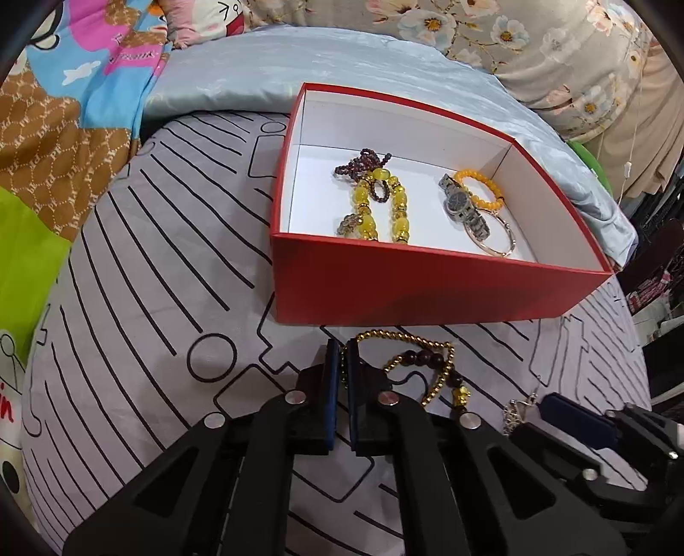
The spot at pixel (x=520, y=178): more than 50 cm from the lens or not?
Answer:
no
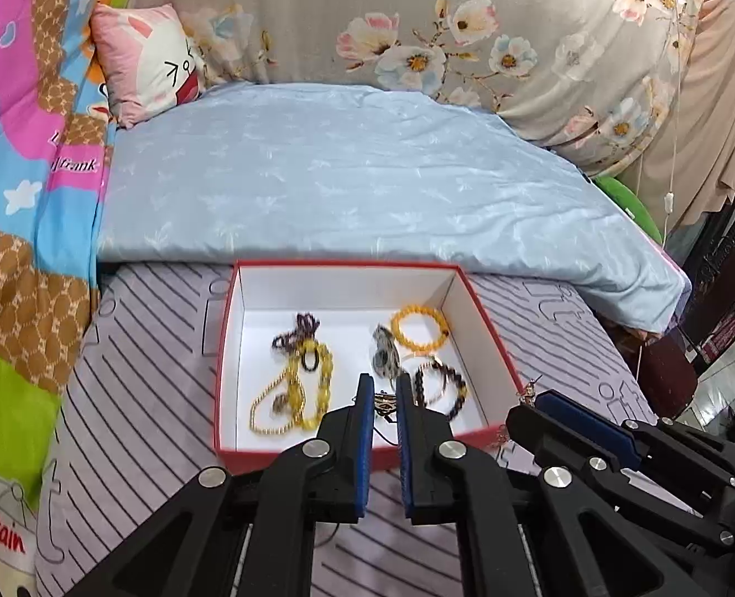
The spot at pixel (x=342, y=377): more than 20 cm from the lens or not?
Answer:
yes
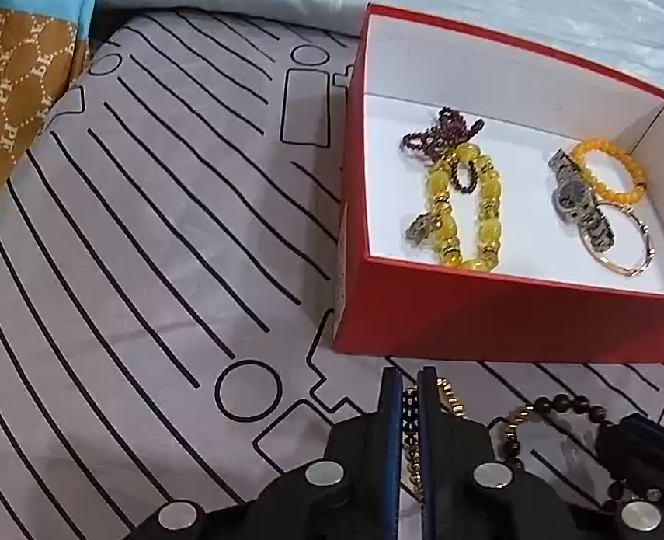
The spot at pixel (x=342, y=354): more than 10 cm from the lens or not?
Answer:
yes
